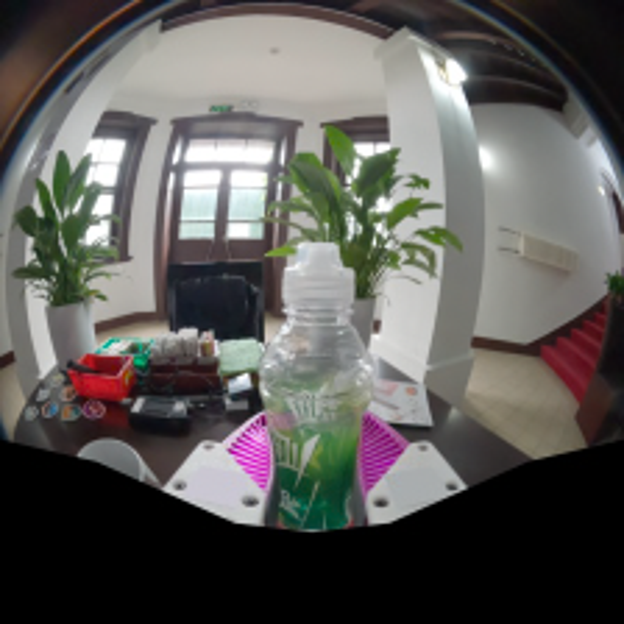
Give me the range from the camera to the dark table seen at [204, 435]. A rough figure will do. 29 cm from the camera.
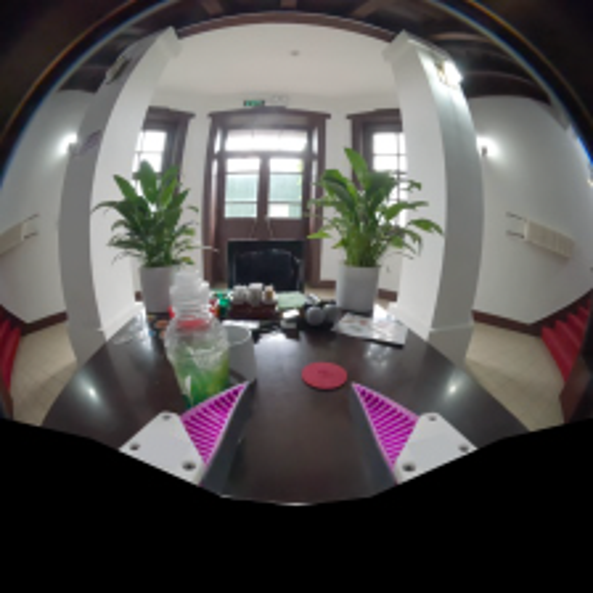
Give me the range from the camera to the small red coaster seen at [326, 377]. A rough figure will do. 42 cm from the camera.
